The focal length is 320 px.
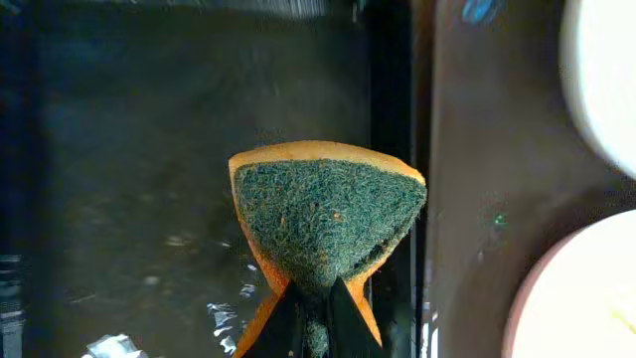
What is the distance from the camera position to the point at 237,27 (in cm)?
16.6

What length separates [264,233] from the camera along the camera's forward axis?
86mm

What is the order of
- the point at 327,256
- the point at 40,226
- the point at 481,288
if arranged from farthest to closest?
the point at 481,288 > the point at 40,226 > the point at 327,256

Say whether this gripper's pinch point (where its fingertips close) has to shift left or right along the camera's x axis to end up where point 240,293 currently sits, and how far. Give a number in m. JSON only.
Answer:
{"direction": "left", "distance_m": 0.040}

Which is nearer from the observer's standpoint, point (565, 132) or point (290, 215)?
point (290, 215)

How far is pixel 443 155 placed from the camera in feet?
0.610

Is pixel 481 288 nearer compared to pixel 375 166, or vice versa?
pixel 375 166

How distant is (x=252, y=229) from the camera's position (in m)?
0.087

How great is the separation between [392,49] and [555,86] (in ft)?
0.351

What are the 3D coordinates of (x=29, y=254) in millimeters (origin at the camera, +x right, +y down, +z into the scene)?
(-139, 35, 153)

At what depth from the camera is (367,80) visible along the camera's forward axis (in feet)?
0.582

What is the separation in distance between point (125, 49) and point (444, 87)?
0.170 meters

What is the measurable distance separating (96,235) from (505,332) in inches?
9.28

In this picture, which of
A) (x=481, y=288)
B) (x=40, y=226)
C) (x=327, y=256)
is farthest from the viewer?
(x=481, y=288)

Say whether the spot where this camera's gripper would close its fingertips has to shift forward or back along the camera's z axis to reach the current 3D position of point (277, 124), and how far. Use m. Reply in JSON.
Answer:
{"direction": "forward", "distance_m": 0.075}

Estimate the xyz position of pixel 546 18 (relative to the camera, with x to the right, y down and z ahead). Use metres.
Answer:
(0.138, -0.099, 0.195)

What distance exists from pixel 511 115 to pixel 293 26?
0.451ft

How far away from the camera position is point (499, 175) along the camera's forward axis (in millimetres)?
192

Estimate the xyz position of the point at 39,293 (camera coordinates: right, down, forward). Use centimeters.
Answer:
(-13.5, 5.5, 15.4)

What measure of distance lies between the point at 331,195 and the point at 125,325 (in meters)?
0.144

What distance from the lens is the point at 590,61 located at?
183 millimetres

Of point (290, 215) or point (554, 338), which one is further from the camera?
point (554, 338)

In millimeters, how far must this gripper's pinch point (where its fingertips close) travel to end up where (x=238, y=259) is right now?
84

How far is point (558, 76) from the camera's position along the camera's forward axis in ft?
0.646

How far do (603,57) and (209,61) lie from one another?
225mm

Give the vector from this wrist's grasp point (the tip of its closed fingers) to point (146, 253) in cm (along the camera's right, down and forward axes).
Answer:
(-8.6, 0.3, 6.6)

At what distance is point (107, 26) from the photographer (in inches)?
6.15
